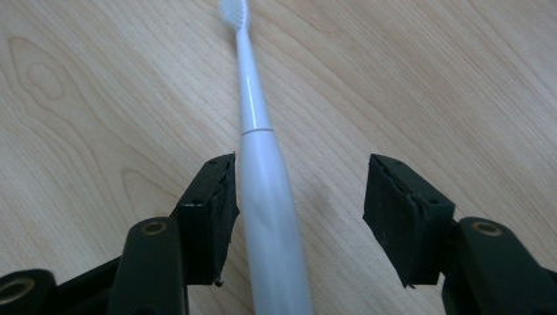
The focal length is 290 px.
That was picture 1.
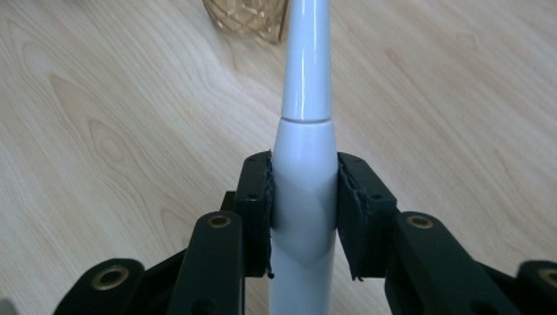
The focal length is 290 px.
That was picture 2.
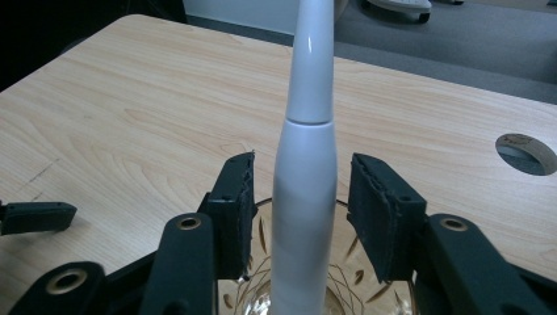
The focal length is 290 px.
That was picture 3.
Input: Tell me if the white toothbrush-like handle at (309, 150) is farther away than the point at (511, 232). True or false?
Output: false
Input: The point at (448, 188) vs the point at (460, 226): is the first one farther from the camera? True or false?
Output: true
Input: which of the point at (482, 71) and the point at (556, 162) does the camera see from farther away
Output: the point at (482, 71)
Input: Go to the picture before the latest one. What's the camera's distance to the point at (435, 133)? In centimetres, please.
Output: 22.5 centimeters
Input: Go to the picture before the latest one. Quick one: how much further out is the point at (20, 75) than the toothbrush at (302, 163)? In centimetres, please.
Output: 15.3 centimeters
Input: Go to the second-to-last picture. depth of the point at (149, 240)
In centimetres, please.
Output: 21.5 centimeters
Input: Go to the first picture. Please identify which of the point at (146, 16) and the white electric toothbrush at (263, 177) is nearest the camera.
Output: the white electric toothbrush at (263, 177)
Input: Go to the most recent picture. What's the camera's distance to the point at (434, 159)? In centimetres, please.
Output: 25.8 centimeters
